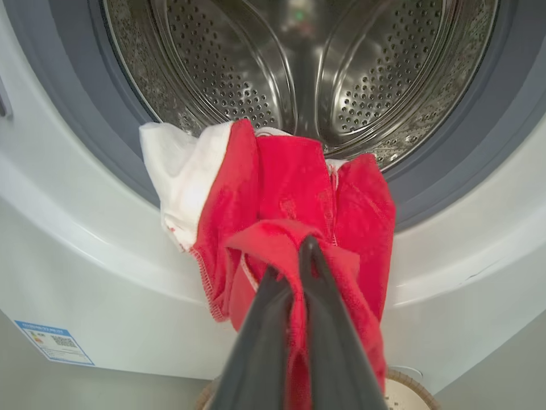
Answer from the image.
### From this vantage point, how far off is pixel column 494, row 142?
6.3 in

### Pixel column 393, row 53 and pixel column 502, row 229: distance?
14.0 in

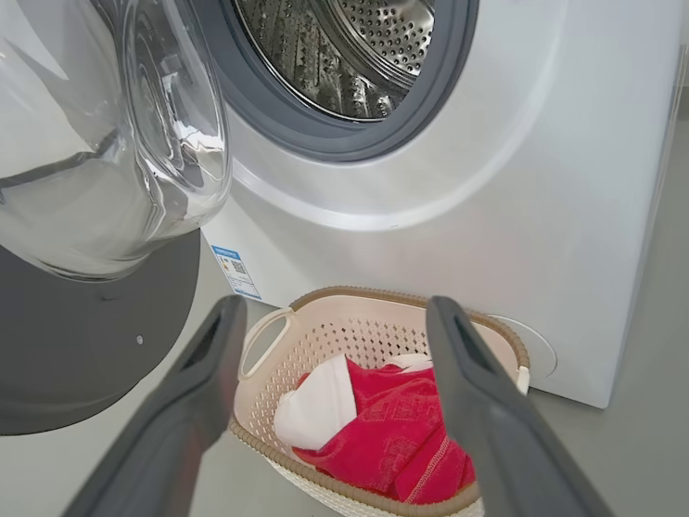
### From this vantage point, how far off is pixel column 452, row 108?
14.8 in

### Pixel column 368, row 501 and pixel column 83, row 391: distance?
8.7 in

